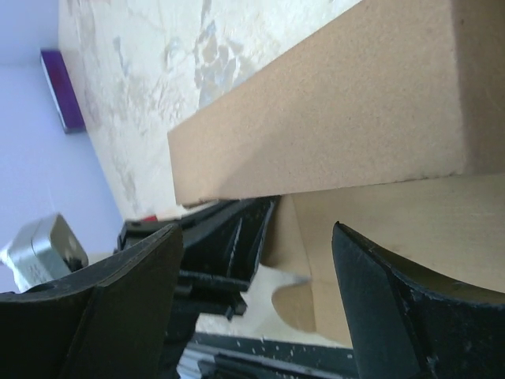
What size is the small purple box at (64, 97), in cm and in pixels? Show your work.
Physical span: about 19.3 cm
Endpoints: (48, 50), (76, 132)
Apparent span = sqrt((76 - 48)^2 + (132 - 50)^2) = 87 px
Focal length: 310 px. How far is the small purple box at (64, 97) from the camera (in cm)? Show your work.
Depth = focal length * physical span / apparent span = 310 * 19.3 / 87 = 68.8 cm
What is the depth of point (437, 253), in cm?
18.3
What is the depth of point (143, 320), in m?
0.100
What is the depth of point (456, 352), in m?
0.059
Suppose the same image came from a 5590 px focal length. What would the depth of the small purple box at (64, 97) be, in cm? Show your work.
Depth = focal length * physical span / apparent span = 5590 * 19.3 / 87 = 1240.1 cm
